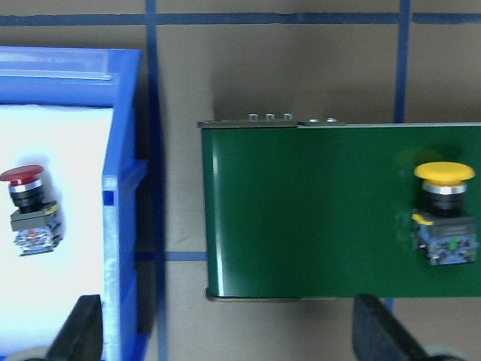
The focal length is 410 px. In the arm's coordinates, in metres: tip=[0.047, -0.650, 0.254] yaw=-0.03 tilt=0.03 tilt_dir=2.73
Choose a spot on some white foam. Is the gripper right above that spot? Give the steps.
White foam: pixel (18, 299)
Spot straight below the gripper: (222, 199)
Offset right in the image ≈ -0.205 m
Offset up in the image ≈ -0.106 m
Image right, in the arm's axes = (cos(yaw), sin(yaw)) = (cos(-0.03), sin(-0.03)) = (1.000, -0.030)
Image up, in the arm's axes = (-sin(yaw), cos(yaw)) = (0.030, 1.000)
Move = offset right × image right + offset up × image up = -0.205 × (1.000, -0.030) + (-0.106) × (0.030, 1.000) = (-0.208, -0.100) m
Target = tip + move = (0.047, -0.650) + (-0.208, -0.100) = (-0.161, -0.750) m
Distance to move = √((-0.208)² + (-0.100)²) = 0.231 m
Lined up (within 0.02 m)? 0.231 ≥ 0.02, so no
